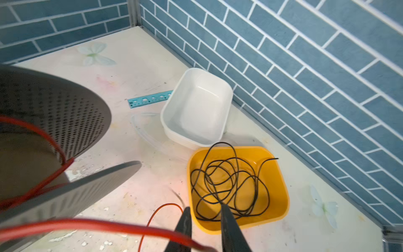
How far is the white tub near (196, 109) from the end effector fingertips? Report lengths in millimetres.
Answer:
approx. 389 mm
